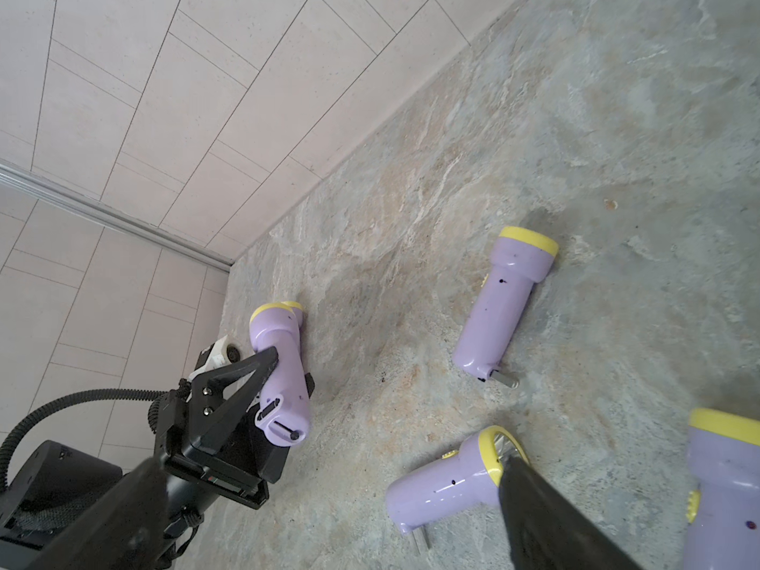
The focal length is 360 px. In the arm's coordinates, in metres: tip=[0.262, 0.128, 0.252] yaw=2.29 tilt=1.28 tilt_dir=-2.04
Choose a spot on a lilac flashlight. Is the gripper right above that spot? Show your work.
Lilac flashlight: at (284, 416)
Spot straight below the gripper: (643, 520)
Gap right in the image: about -0.148 m
Gap up in the image: about 0.057 m
Image right, in the arm's axes = (cos(yaw), sin(yaw)) = (cos(2.29), sin(2.29)) = (-0.659, 0.752)
Image up, in the arm's axes = (-sin(yaw), cos(yaw)) = (-0.752, -0.659)
Move = gap right * image right + gap up * image up = -0.148 * (-0.659, 0.752) + 0.057 * (-0.752, -0.659) = (0.055, -0.149) m
Goal = tip + move = (0.262, 0.128) + (0.055, -0.149) = (0.317, -0.021) m
Distance to move = sqrt(0.055^2 + (-0.149)^2) = 0.159 m
Lined up (within 0.02 m)? 0.159 >= 0.02, so no
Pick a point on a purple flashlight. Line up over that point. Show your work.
Purple flashlight: at (524, 252)
Spot straight below the gripper: (643, 520)
Gap right in the image: about 0.003 m
Gap up in the image: about 0.166 m
Image right, in the arm's axes = (cos(yaw), sin(yaw)) = (cos(2.29), sin(2.29)) = (-0.659, 0.752)
Image up, in the arm's axes = (-sin(yaw), cos(yaw)) = (-0.752, -0.659)
Move = gap right * image right + gap up * image up = 0.003 * (-0.659, 0.752) + 0.166 * (-0.752, -0.659) = (-0.127, -0.107) m
Goal = tip + move = (0.262, 0.128) + (-0.127, -0.107) = (0.135, 0.021) m
Distance to move = sqrt((-0.127)^2 + (-0.107)^2) = 0.166 m
Lined up before moving (within 0.02 m)? 0.166 >= 0.02, so no
